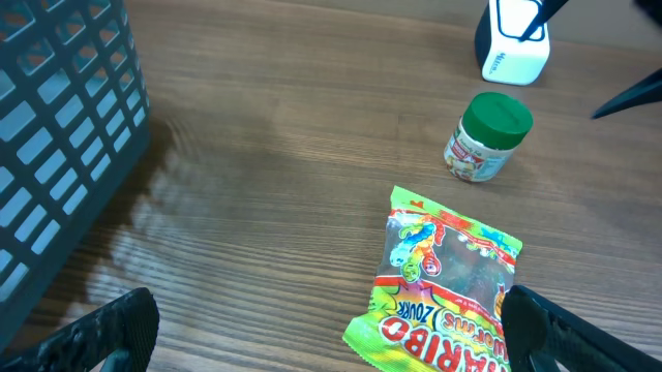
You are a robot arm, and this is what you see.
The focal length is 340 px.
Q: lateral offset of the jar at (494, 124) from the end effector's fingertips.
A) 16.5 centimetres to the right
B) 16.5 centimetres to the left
A
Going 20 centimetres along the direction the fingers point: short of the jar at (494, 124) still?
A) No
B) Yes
B
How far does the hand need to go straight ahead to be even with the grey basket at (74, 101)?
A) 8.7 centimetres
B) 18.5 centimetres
B
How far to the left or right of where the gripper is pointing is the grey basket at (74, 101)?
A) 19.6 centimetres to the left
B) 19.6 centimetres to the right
A
